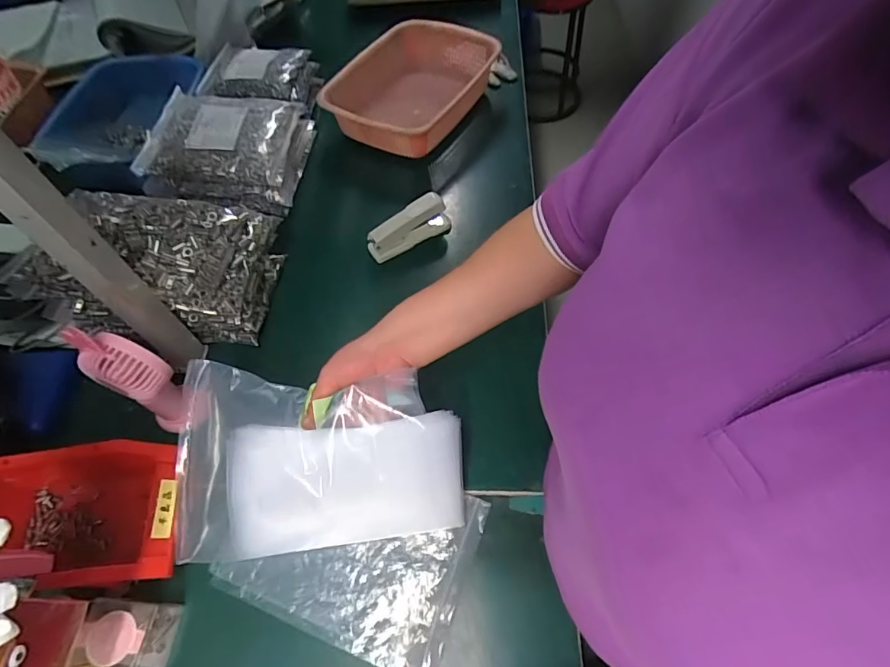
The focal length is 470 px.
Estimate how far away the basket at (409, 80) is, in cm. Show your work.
Opposite edges: (358, 142), (471, 28)
True size ≈ 28.7 cm
Size in pixels = √((471 - 358)² + (142 - 28)²) = 161 px
Distance = focal length · true size / size in pixels = 470 · 28.7 / 161 = 83.8 cm
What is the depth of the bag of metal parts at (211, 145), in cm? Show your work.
Opposite edges: (148, 135), (306, 162)
True size ≈ 25.9 cm
Size in pixels = √((306 - 148)² + (162 - 135)²) = 160 px
Distance = focal length · true size / size in pixels = 470 · 25.9 / 160 = 76.1 cm
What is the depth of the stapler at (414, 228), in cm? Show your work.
Opposite edges: (367, 246), (445, 209)
True size ≈ 12.3 cm
Size in pixels = √((445 - 367)² + (246 - 209)²) = 86 px
Distance = focal length · true size / size in pixels = 470 · 12.3 / 86 = 67.2 cm
